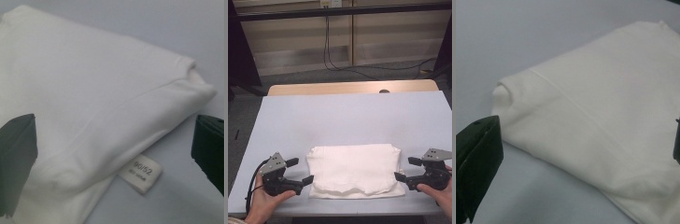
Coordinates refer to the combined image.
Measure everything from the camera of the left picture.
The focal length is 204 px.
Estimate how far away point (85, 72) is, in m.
0.205
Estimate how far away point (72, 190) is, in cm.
13.6
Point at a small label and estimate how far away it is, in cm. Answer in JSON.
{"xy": [140, 173], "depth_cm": 13.3}
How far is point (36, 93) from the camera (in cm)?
20.5
